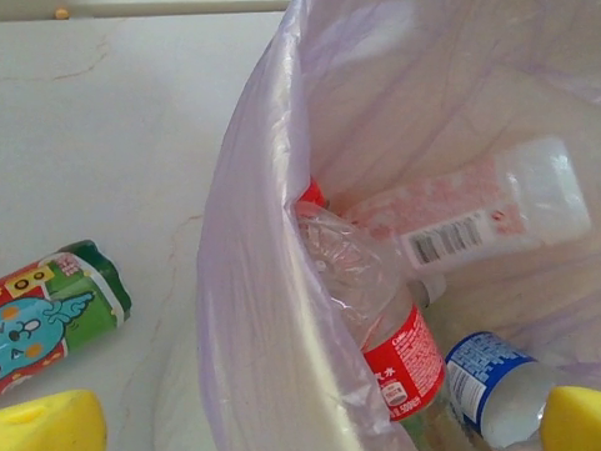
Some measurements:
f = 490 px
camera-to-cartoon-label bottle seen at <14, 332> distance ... 0.272 m.
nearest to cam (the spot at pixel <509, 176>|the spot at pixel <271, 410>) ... The spot at pixel <271, 410>.
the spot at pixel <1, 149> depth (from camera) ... 0.381 m.
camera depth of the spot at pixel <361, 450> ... 0.067 m.
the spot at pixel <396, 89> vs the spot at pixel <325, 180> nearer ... The spot at pixel <396, 89>.
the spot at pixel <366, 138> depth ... 0.249 m.
